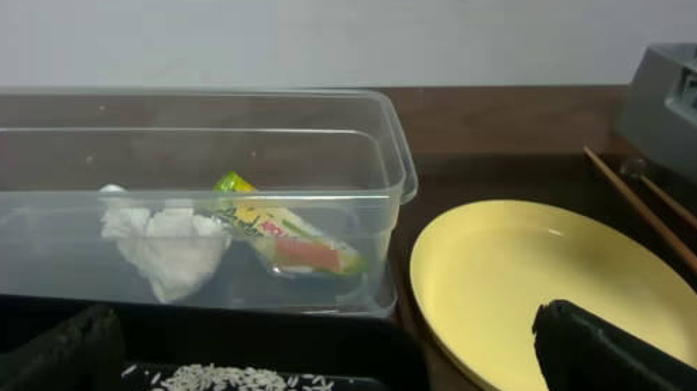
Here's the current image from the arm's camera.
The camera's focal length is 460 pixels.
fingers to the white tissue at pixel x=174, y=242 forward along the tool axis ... 0.140 meters
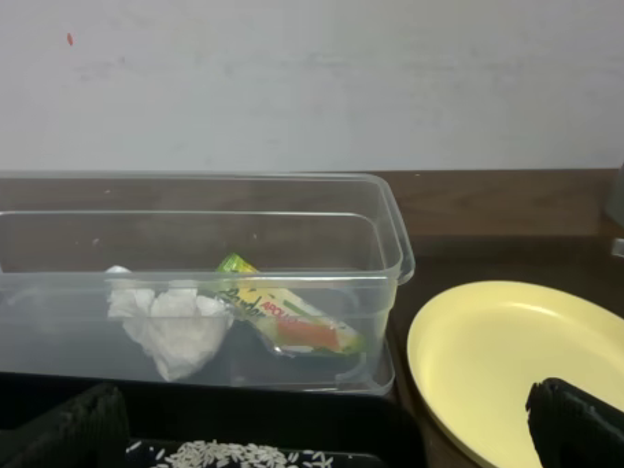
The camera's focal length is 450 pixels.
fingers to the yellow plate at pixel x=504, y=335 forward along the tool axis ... 0.209 meters
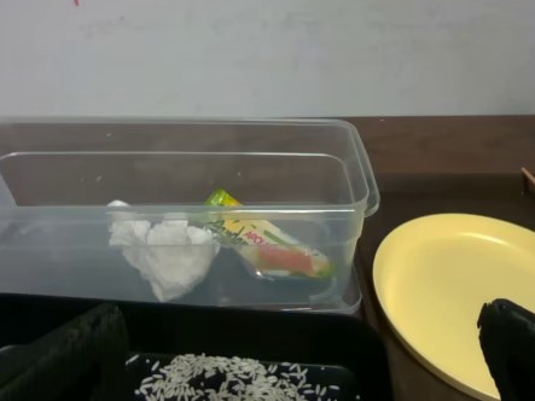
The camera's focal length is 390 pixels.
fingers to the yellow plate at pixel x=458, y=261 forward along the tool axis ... 0.209 meters
